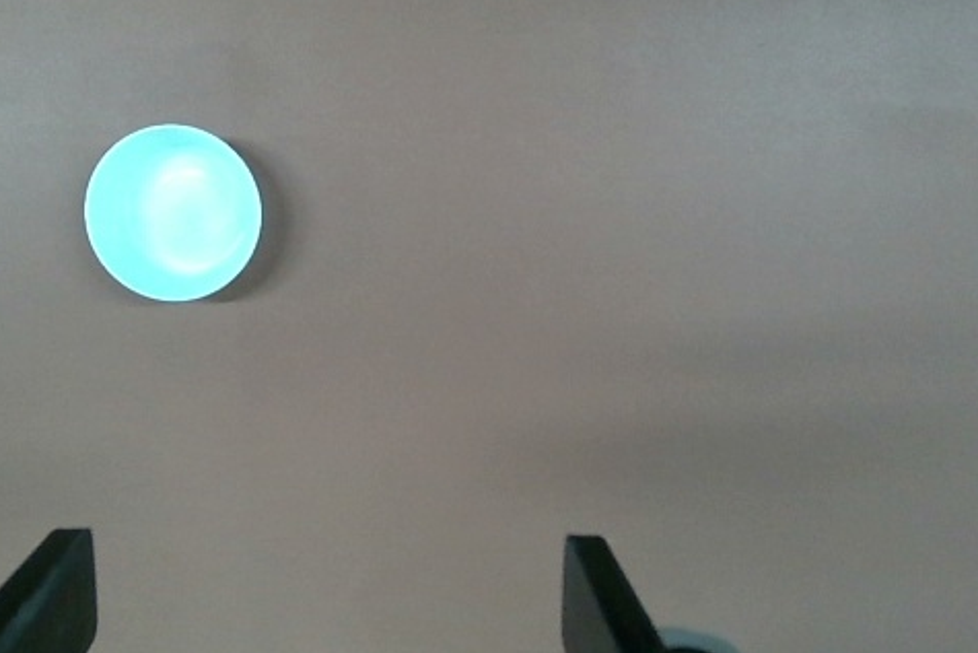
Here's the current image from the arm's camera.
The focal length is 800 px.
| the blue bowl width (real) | 122 mm |
